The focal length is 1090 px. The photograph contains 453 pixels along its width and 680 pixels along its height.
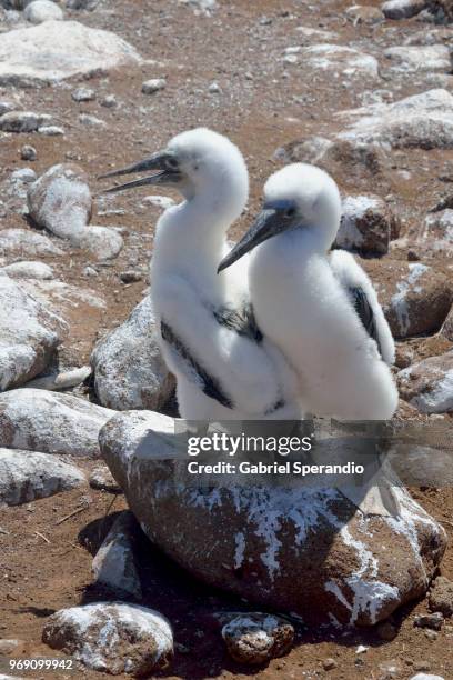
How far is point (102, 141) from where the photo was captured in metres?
9.96

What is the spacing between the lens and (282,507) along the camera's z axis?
4.96m

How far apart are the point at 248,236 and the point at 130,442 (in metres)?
1.24

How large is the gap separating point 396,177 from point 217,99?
253cm

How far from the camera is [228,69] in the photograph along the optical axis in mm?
11922

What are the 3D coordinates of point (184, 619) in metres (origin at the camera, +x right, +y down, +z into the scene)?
(-0.18, 1.24, 4.83)

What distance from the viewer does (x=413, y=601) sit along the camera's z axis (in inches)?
195

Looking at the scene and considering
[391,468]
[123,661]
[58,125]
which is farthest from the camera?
[58,125]

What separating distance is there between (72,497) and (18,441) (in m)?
0.49

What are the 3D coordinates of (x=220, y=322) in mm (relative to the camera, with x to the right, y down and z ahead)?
(-27, -77, 4867)

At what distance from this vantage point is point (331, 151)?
30.0 feet

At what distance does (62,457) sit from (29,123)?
4870 mm

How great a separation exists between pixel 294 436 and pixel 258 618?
0.88 m

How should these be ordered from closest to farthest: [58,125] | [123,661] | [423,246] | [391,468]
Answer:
1. [123,661]
2. [391,468]
3. [423,246]
4. [58,125]

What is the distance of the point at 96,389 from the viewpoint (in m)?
6.67

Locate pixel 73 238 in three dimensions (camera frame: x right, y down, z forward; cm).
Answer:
(-116, -77, 830)

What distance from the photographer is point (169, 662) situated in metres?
4.50

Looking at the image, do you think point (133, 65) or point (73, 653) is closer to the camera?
point (73, 653)

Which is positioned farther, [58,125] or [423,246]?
[58,125]

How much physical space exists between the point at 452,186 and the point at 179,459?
16.4 feet

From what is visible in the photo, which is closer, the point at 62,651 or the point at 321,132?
the point at 62,651

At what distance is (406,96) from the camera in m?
11.2

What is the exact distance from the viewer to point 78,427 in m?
6.03
